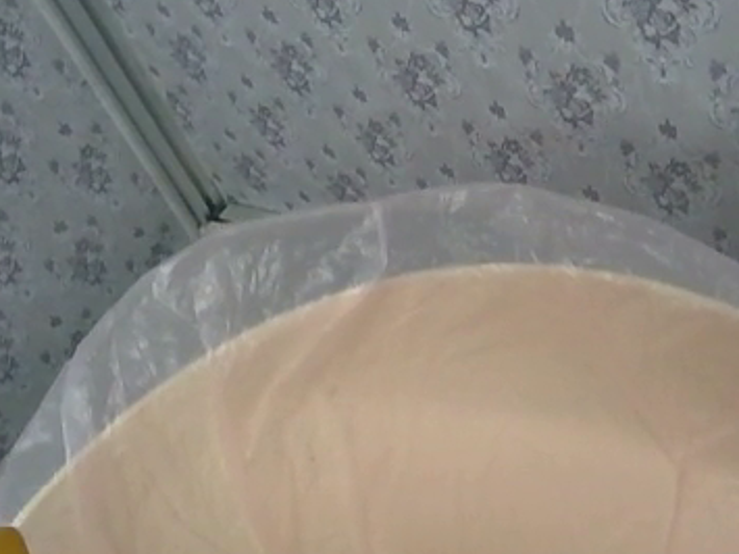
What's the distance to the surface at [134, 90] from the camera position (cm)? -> 74.8 cm.
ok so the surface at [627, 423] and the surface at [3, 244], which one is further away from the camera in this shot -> The surface at [3, 244].
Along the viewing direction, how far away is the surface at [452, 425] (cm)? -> 28.7 cm.
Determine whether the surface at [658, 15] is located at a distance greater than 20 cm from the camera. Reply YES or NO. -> YES.
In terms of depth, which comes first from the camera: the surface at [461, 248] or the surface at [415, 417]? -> The surface at [461, 248].
